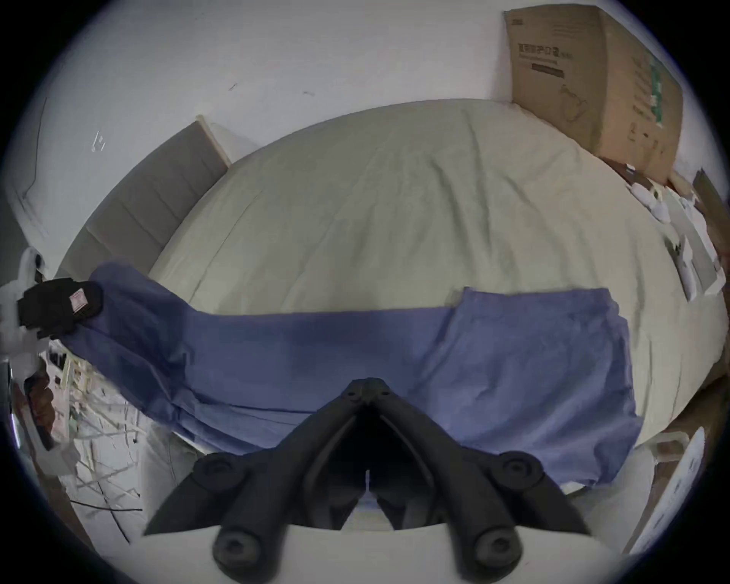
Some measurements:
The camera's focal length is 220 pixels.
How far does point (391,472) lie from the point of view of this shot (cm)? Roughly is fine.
7
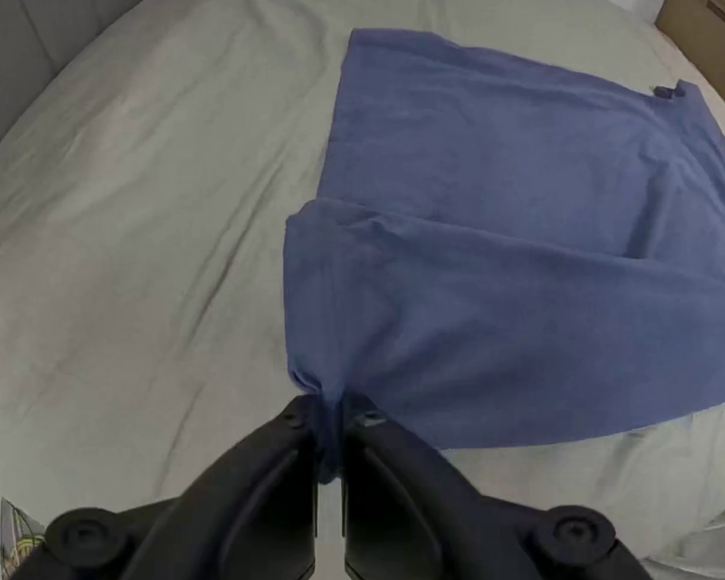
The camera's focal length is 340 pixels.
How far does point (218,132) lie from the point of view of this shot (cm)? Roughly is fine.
24
